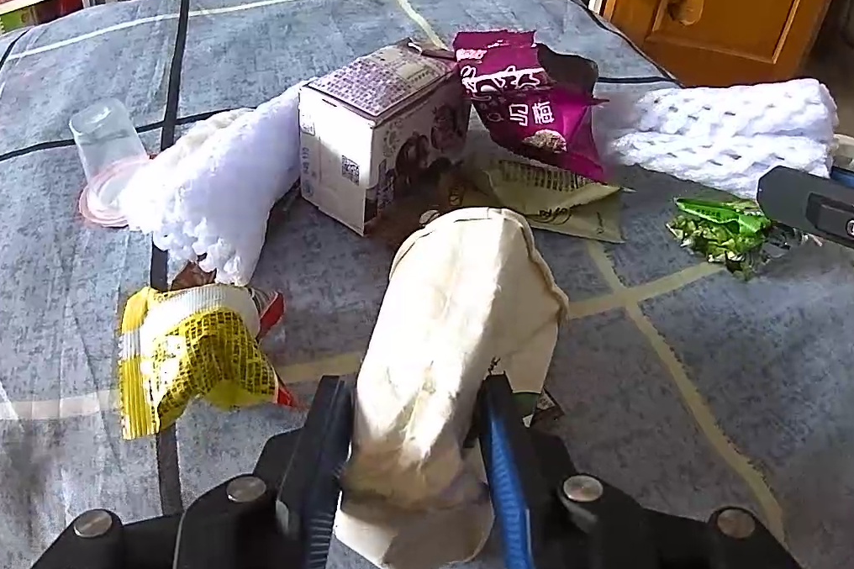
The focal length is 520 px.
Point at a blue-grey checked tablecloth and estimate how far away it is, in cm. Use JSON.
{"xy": [2, 466], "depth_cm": 11.6}
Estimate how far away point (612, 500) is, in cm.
7.0
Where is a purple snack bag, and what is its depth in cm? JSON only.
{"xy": [536, 106], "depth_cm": 17.6}
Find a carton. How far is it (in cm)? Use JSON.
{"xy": [372, 138], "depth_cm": 16.2}
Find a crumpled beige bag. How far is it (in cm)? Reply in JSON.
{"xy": [466, 306], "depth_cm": 11.0}
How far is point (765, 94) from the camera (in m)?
0.139
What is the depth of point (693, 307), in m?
0.185
